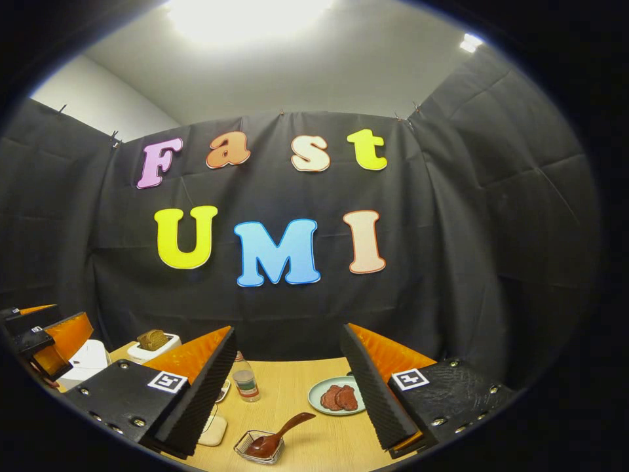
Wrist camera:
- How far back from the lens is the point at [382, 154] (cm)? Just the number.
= 95.1
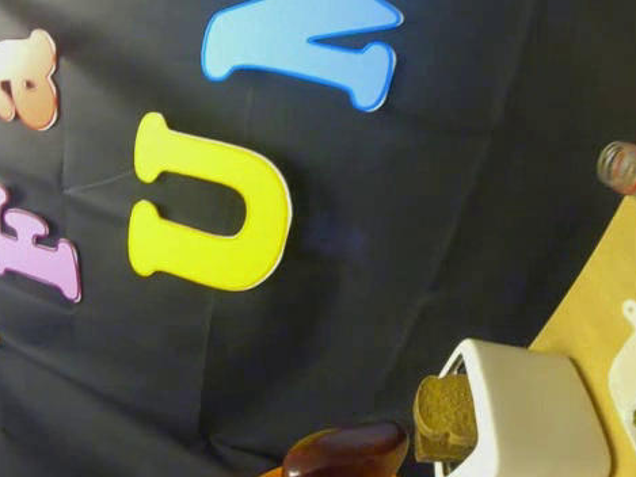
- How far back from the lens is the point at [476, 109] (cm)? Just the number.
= 56.6
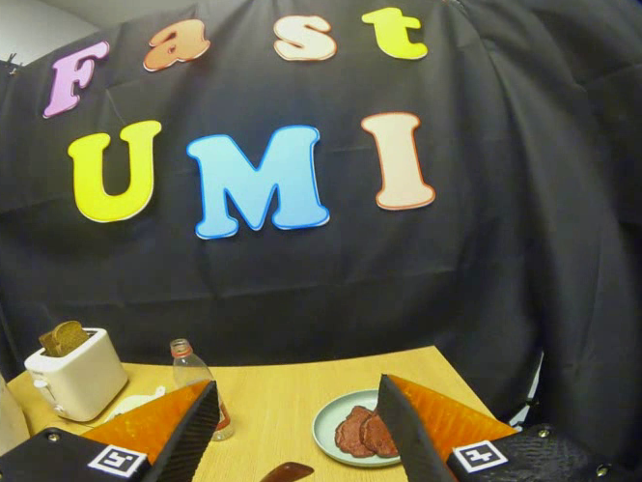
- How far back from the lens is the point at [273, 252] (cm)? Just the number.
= 75.1
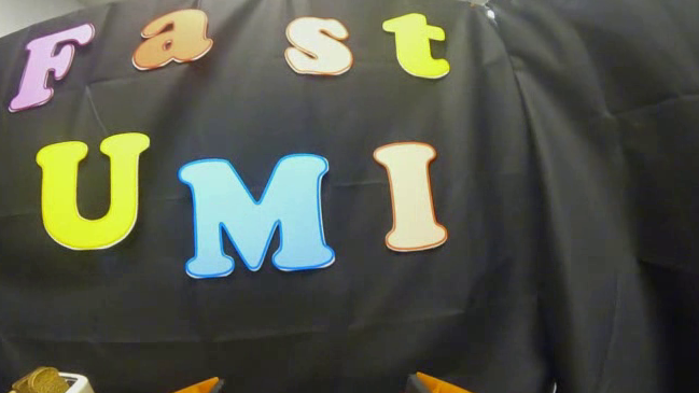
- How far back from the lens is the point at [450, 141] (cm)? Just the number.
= 86.9
